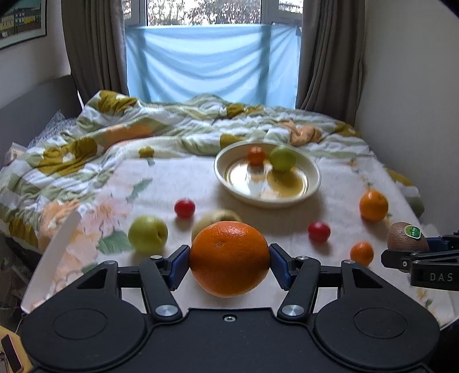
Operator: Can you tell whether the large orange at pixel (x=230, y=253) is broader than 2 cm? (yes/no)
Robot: yes
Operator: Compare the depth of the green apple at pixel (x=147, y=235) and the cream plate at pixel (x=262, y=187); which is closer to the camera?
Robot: green apple
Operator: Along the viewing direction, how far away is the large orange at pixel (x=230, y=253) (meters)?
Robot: 0.117
